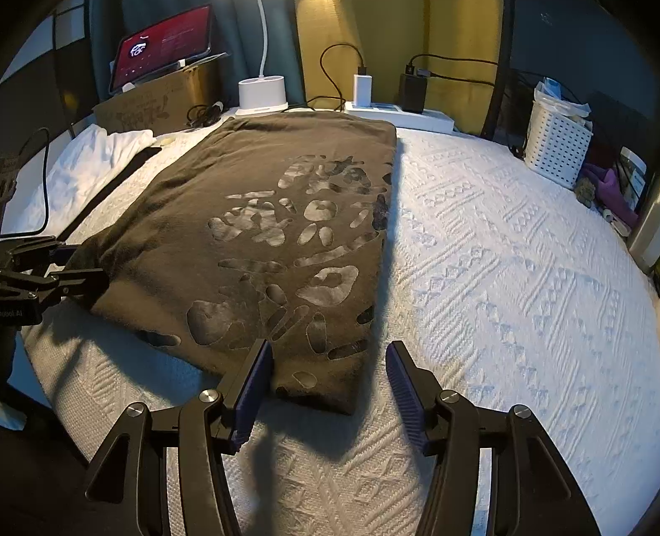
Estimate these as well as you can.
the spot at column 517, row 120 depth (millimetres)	312
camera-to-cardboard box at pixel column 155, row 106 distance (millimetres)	347
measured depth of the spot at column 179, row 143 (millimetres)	350
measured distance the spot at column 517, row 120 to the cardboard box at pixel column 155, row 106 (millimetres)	677
